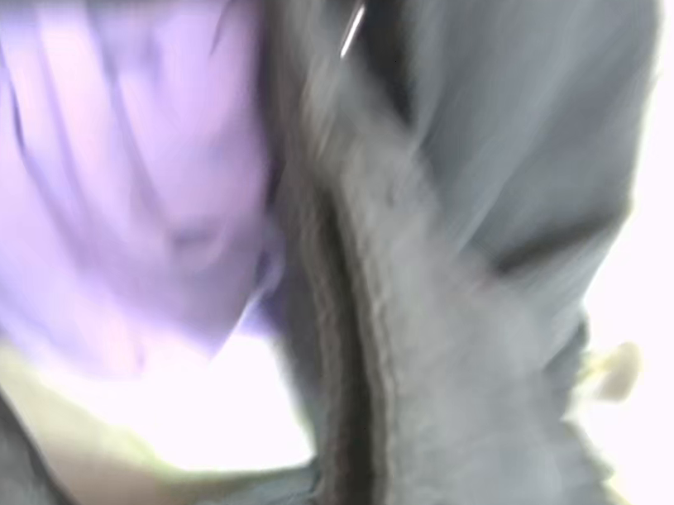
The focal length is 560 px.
> Need depth of the point at <199, 109> from the camera.
5.8 in
> the depth at the point at <225, 281>?
6.3 in
> Estimate the camera's range to the cloth seen at <101, 187>.
5.7 in
